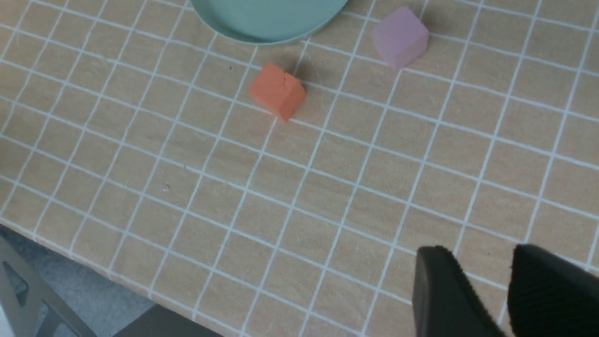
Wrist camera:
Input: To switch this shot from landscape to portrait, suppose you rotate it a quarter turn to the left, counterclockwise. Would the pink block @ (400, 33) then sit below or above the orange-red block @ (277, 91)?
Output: above
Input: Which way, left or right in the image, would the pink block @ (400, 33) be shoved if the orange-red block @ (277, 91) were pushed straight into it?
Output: right
